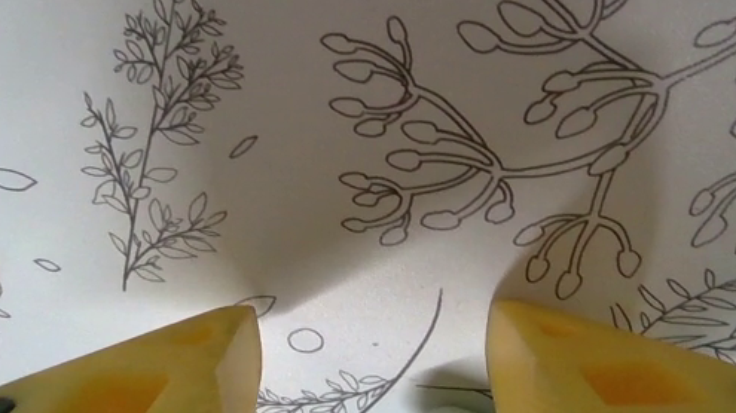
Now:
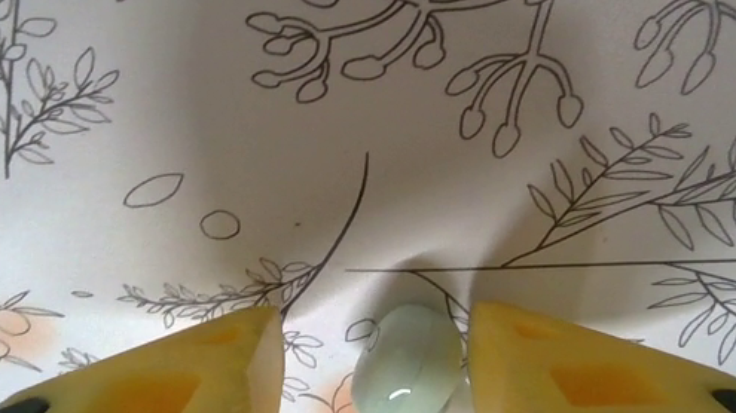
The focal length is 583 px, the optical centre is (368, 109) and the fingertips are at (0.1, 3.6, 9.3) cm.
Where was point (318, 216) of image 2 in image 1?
[394, 338]
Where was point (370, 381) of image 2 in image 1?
out of view
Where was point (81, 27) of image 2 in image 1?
[197, 176]
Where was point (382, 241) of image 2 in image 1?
[452, 363]
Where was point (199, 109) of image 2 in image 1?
[294, 245]
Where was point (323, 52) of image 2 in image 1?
[405, 206]
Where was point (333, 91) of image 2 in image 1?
[413, 237]
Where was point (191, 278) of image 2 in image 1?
[275, 383]
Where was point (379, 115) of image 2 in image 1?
[453, 258]
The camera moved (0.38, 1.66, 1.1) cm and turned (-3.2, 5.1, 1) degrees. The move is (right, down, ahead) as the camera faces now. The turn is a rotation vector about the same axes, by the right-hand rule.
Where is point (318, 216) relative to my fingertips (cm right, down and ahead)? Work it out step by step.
In image 1: (394, 338)
Lens distortion: small
Without the rotation = (394, 338) rotated by (3.2, -5.1, -1) degrees = (346, 301)
Shift in y = 301 − 216 = 85 px
Pixels from centre = 301 − 109 = 192 px
Depth = (focal length × move down − pixels from centre × move ahead) ÷ shift = (583 × 1.66 − 192 × 1.1) ÷ 85 = (967.78 − 211.2) ÷ 85 = 756.58 ÷ 85 = 8.9 cm
Right of the camera = (x − centre x) × depth ÷ focal length = (318 − 368) × 8.9 ÷ 583 = -0.8 cm
Down from the camera = (y − centre y) × depth ÷ focal length = (216 − 109) × 8.9 ÷ 583 = 1.6 cm
From the fingertips = (right, down, depth) − fingertips = (-0.8, 1.6, 8.9) − (0.1, 3.6, 9.3) = (-0.9, -2.0, -0.4) cm
If I closed now, would that point be between the fingertips? no
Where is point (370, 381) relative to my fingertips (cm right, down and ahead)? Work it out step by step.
In image 1: out of view, so can't triangulate
Estimated depth ≈ 9.2 cm
Right of the camera = (x − centre x) × depth ÷ focal length = (370 − 368) × 9.2 ÷ 583 = 0.0 cm
Down from the camera = (y − centre y) × depth ÷ focal length = (381 − 109) × 9.2 ÷ 583 = 4.3 cm
From the fingertips = (right, down, depth) − fingertips = (0.0, 4.3, 9.2) − (0.1, 3.6, 9.3) = (-0.1, 0.7, -0.1) cm
If I closed now, would that point be between the fingertips? yes
